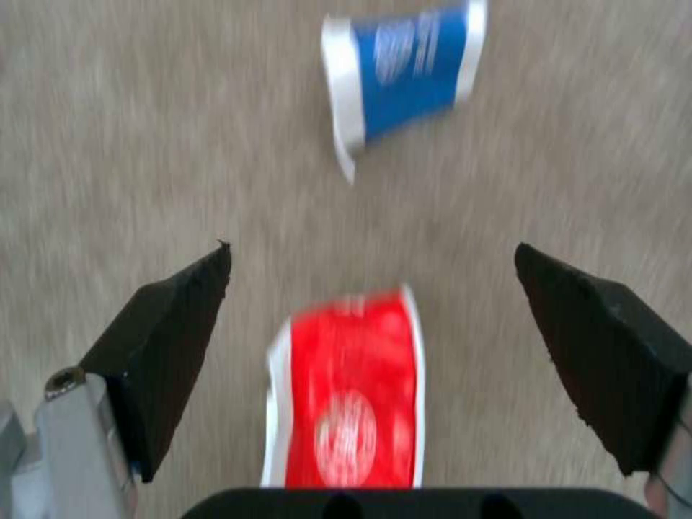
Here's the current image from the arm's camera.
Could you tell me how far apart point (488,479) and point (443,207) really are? 6 inches.
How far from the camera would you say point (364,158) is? 13 inches.
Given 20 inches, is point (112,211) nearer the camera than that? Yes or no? Yes.
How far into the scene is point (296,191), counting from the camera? 12 inches.
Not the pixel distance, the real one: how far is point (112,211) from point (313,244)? 7 inches.
